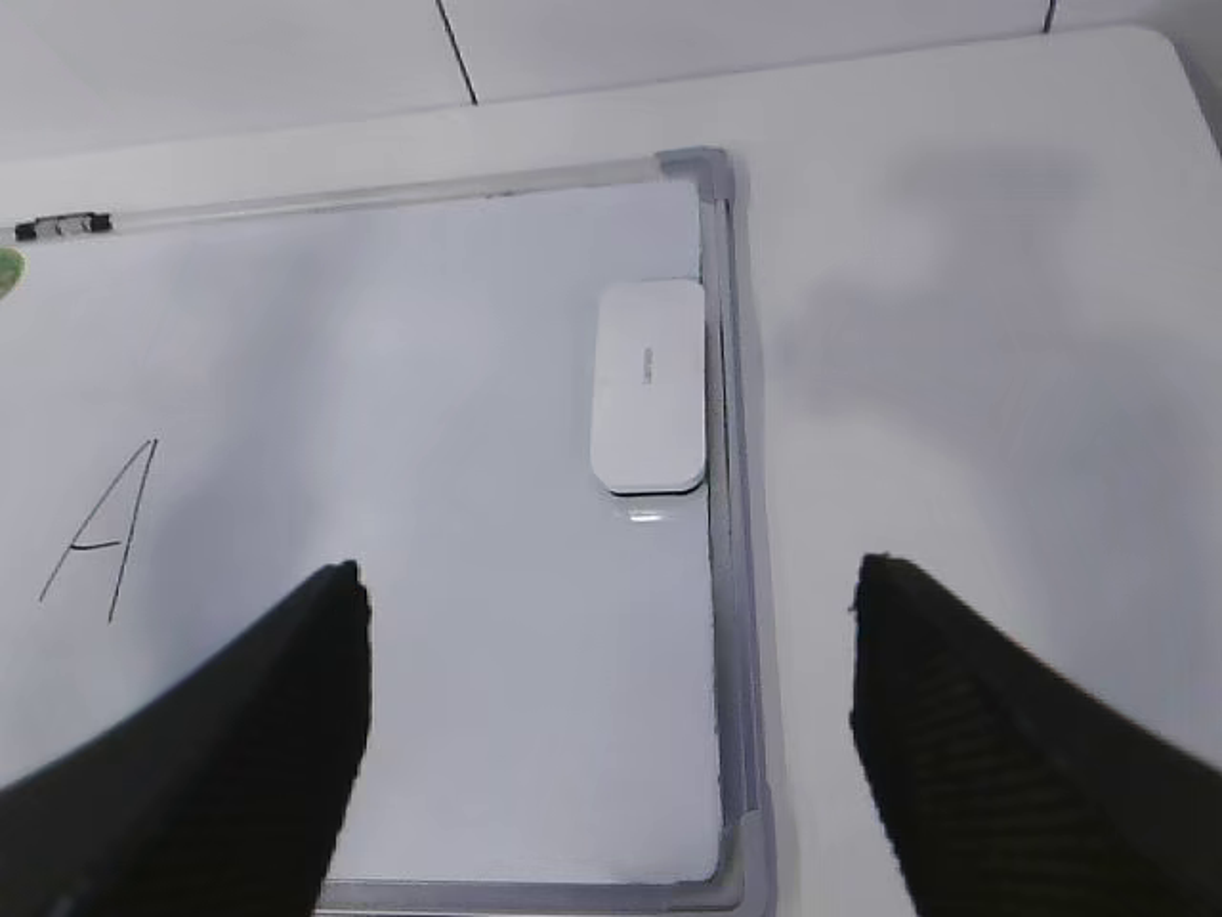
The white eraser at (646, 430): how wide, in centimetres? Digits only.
5.9
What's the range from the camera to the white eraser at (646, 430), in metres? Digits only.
0.487
